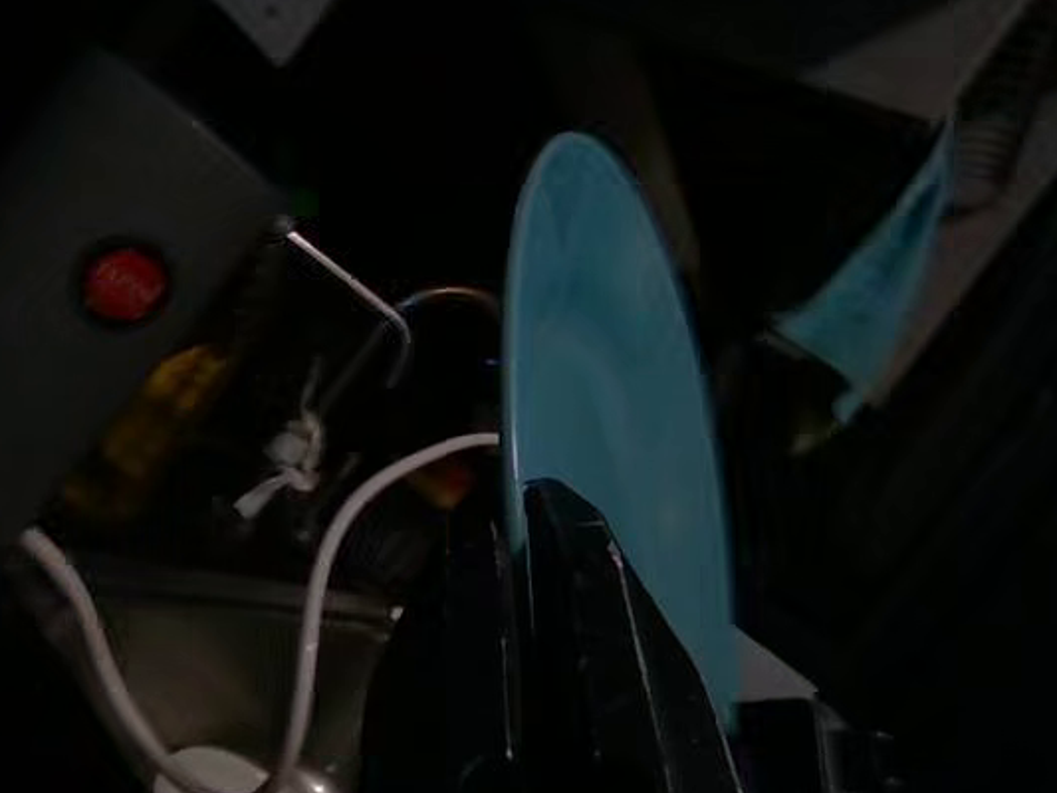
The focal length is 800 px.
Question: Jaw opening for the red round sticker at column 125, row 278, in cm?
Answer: 3.6 cm

